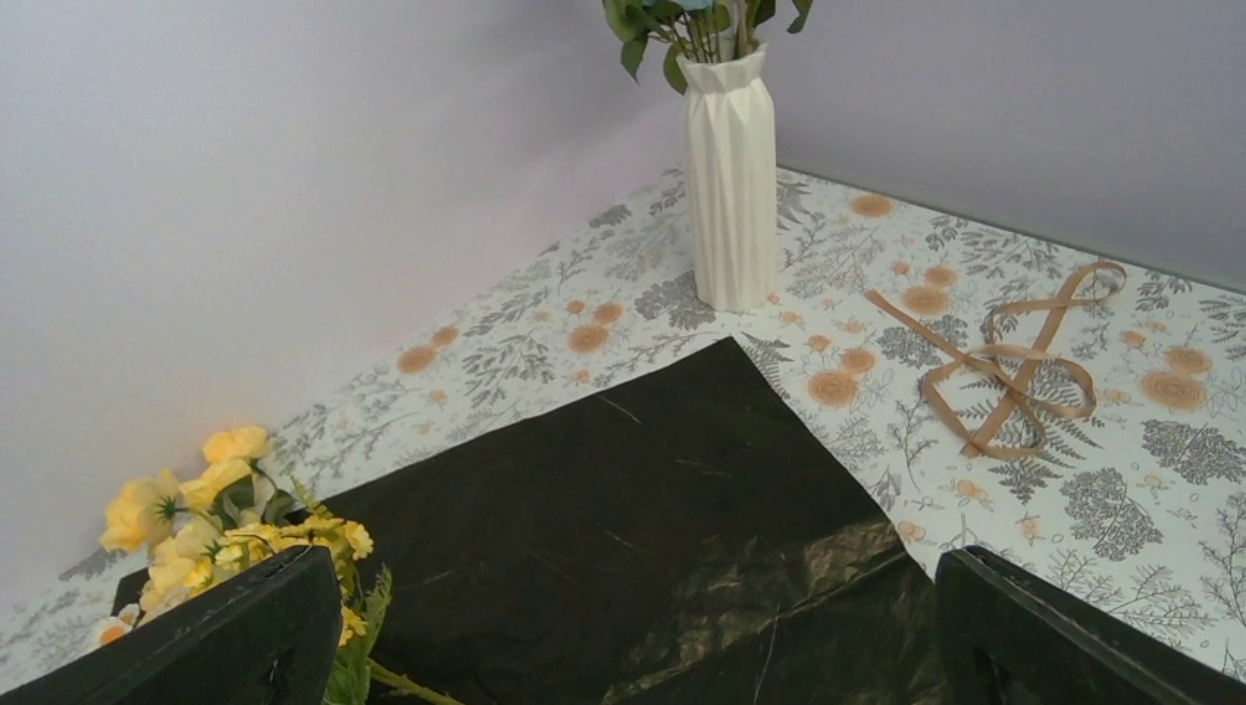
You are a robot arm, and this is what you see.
Prompt: From the camera, how far is the black sheet @ (642, 554)? Give it in centimetres.
Response: Relative to the camera, the black sheet @ (642, 554) sits at a depth of 45.4 centimeters.

Prompt: Is the width of the vase @ (729, 106) above 16 centimeters? Answer yes or no.
Response: No.

Prompt: Give me the range from the camera to the vase @ (729, 106). Give it in centimetres.
Response: The distance between the lens and the vase @ (729, 106) is 49.7 centimeters.

